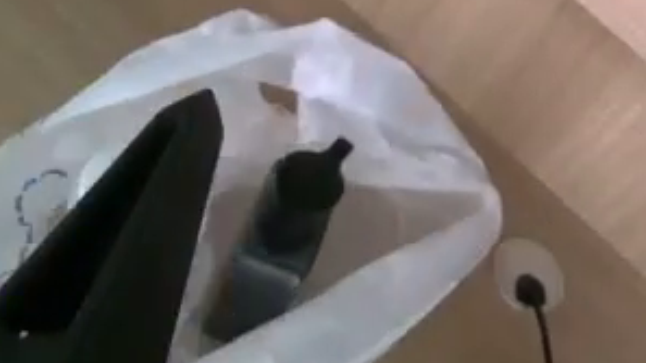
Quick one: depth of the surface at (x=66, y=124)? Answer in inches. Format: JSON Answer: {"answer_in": 13.9}
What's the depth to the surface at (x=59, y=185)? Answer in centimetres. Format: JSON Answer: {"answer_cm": 36.2}
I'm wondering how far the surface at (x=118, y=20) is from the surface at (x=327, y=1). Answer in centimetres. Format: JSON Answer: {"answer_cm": 14.6}
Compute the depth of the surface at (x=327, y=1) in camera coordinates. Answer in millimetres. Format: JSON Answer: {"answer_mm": 530}
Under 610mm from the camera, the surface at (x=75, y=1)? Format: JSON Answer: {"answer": true}
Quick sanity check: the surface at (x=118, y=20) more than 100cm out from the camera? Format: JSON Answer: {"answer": false}
